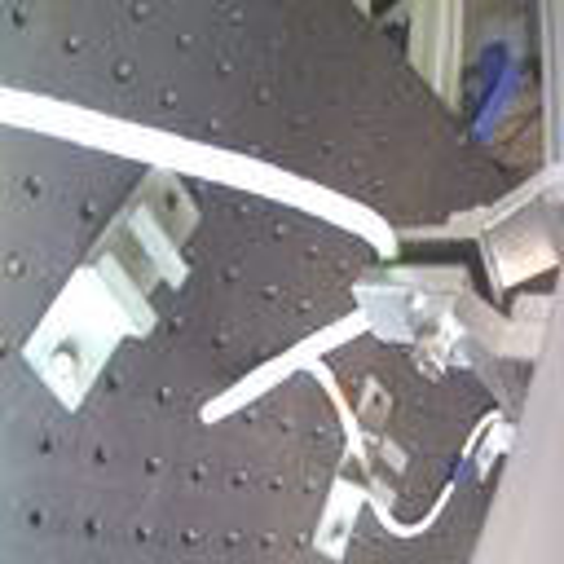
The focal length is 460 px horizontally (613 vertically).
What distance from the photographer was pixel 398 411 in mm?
312

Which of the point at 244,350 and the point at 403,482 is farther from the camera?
the point at 403,482

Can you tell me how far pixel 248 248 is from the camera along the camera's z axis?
23.3 cm

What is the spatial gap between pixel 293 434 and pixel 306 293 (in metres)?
0.059

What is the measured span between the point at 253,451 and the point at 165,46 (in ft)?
0.519

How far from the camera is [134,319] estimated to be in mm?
167

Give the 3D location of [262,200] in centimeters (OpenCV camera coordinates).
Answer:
(-0.8, -3.1, 23.9)

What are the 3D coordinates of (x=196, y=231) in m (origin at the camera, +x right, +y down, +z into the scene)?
(-0.038, -0.017, 0.215)

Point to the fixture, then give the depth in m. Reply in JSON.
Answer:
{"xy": [112, 297], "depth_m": 0.166}

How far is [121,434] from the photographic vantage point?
0.622 feet

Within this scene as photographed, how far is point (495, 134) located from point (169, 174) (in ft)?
5.651

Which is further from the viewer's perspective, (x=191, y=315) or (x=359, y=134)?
(x=359, y=134)

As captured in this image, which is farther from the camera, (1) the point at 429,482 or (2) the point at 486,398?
(2) the point at 486,398

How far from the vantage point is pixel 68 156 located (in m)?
0.176

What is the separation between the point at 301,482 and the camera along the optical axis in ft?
0.836

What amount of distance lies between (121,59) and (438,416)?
0.296 meters

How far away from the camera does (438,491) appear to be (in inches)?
13.77

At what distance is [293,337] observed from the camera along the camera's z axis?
0.252 m
